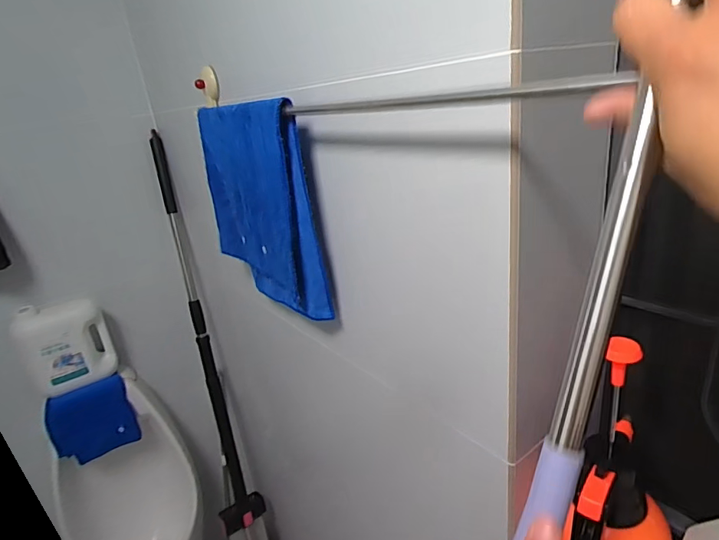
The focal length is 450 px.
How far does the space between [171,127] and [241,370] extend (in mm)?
643

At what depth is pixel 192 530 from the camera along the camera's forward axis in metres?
1.052

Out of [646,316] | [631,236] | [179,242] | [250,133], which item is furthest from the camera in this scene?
[179,242]

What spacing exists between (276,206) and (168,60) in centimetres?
65.5

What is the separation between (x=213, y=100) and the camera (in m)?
0.702

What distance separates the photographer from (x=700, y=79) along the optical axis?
17.2 centimetres

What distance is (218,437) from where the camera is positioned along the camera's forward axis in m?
1.177

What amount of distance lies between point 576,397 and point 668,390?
0.368m

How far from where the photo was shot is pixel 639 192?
206 mm

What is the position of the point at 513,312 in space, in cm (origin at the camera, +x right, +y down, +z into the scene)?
(13.6, 3.8, 39.3)

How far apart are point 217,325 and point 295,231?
0.618 meters

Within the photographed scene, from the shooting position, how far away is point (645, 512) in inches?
17.13

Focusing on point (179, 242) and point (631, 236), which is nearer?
point (631, 236)

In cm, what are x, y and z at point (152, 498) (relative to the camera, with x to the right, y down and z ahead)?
(-49.9, 55.0, 107.4)

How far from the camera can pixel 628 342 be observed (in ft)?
1.275

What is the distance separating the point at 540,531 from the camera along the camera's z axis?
0.209 m

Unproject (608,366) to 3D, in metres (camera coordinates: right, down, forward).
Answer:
(0.228, 0.088, 0.408)

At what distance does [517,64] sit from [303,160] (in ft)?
0.915

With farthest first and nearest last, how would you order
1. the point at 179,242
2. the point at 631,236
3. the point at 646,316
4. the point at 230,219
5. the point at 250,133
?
1. the point at 179,242
2. the point at 230,219
3. the point at 250,133
4. the point at 646,316
5. the point at 631,236

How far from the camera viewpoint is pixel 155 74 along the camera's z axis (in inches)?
37.85

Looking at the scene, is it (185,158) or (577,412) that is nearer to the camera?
(577,412)

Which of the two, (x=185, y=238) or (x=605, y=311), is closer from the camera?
(x=605, y=311)

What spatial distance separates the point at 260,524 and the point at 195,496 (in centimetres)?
19.2
